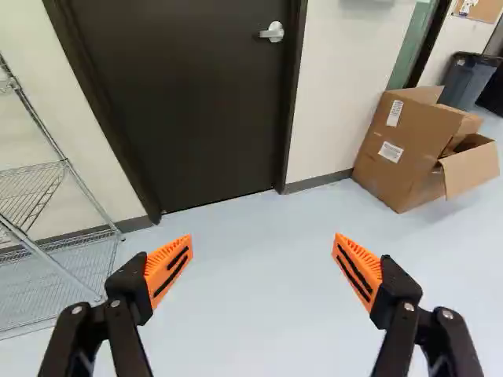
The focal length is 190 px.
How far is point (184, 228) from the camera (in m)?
1.216
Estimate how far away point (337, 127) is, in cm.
128.1
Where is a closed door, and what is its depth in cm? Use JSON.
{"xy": [196, 102], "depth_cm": 99.0}
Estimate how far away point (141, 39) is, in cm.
79.4
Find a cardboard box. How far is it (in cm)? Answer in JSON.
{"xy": [413, 145], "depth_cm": 110.0}
